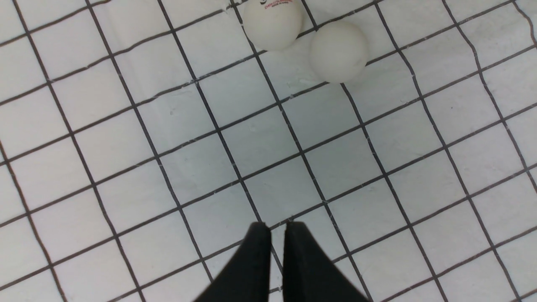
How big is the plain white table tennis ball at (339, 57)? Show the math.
Actual span ≈ 3.9 cm
Opposite edges: (339, 21), (339, 82)
Span in the image = 82 − 21 = 61 px
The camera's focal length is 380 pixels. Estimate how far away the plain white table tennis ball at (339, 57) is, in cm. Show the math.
Distance = focal length × actual span / span in the image = 380 × 3.9 / 61 = 24.3 cm
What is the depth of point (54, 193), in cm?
26.1
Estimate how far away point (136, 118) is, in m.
0.266
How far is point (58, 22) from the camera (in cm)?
27.0
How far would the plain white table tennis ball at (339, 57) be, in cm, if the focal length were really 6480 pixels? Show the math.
Distance = focal length × actual span / span in the image = 6480 × 3.9 / 61 = 414.3 cm
